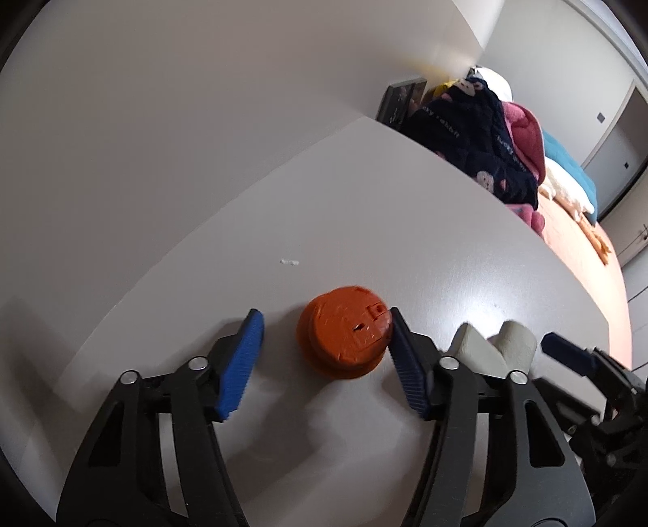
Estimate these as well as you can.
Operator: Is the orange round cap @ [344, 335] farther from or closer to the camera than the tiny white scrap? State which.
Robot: Closer.
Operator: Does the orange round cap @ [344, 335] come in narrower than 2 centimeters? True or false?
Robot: False.
